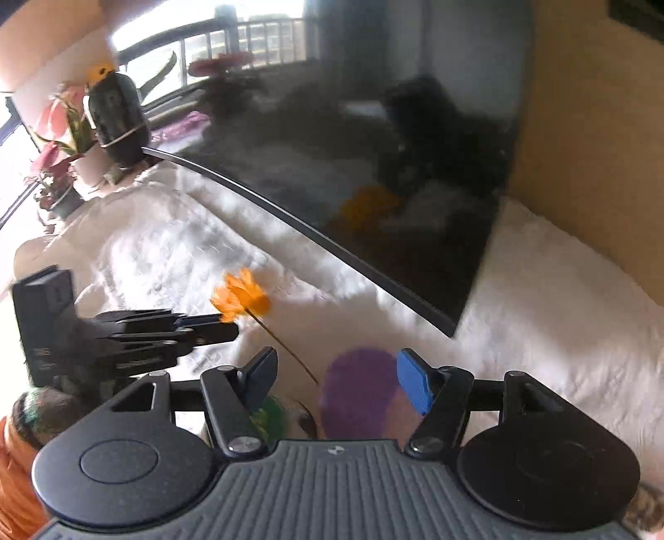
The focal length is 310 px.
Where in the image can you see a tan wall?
(593, 124)

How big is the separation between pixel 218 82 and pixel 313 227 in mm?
165

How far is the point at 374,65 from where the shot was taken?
0.122m

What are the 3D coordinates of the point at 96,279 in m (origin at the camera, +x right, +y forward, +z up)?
(-0.419, 0.429, -0.001)

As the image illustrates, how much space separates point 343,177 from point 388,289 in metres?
0.090

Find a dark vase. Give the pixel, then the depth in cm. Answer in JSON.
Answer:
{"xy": [118, 121], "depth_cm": 52.8}

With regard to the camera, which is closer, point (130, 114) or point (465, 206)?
point (465, 206)

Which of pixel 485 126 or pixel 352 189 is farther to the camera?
pixel 352 189

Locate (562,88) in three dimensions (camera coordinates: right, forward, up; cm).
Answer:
(16.5, 14.5, 13.8)

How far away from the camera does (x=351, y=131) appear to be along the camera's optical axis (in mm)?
164

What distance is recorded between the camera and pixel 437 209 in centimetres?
15.4

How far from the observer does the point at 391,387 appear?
0.772 feet

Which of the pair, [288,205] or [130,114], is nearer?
[288,205]

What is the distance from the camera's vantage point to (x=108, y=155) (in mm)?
595

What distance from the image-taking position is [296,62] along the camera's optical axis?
153 millimetres

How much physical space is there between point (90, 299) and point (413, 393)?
0.534m

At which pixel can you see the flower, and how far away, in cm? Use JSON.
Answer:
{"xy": [240, 297], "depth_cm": 29.6}

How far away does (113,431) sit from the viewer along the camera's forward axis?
0.161 feet

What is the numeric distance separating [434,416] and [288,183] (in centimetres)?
22.9

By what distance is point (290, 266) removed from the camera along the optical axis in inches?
13.06
